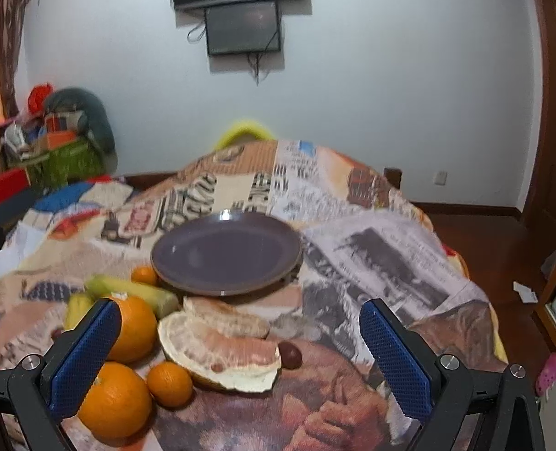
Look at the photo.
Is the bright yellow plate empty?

The plate is empty, but it's dark purple-grey, not yellow

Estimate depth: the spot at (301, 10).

4 feet.

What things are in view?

Plate, orange fruits, citrus-like wedges, patterned cloth, wall-mounted screen

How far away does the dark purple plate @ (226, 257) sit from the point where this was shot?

Roughly 1 foot from the viewpoint.

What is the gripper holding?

Nothing

